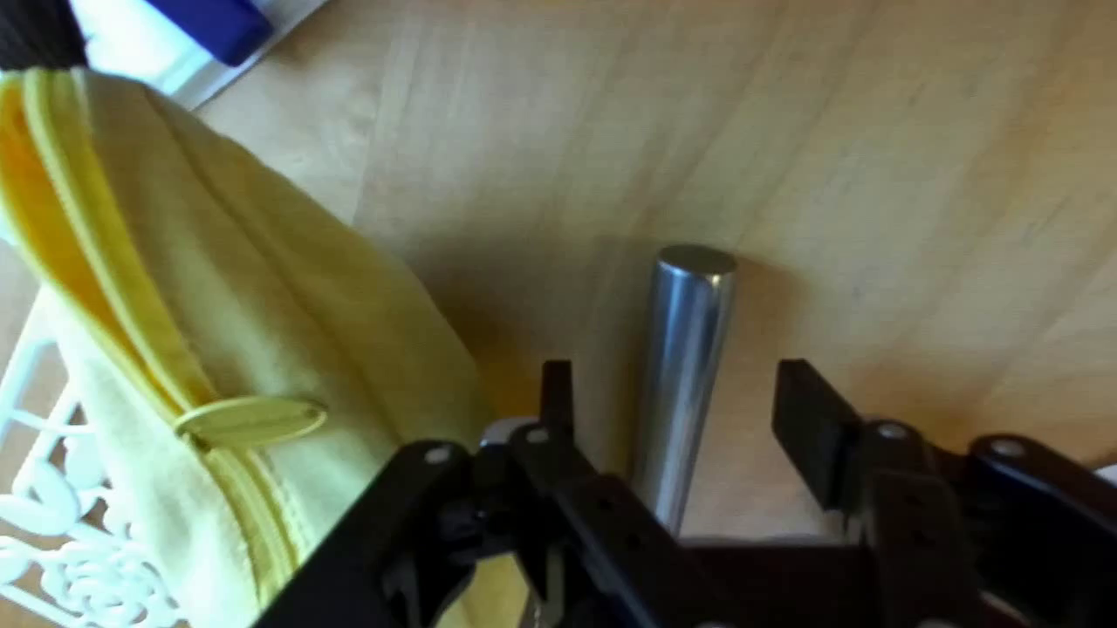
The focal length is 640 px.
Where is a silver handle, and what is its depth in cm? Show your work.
Position in the image: (686, 375)
Opposite edges: (642, 383), (711, 394)
Span in pixels = √((711 - 642)² + (394 - 383)²) = 70 px
Real span ≈ 2.0 cm
Distance = focal length · real span / span in pixels = 640 · 2.0 / 70 = 18.3 cm
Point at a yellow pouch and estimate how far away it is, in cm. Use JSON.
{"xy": [288, 331], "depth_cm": 11.3}
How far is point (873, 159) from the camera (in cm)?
16.1
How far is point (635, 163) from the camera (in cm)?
16.7
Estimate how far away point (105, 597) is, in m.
0.232
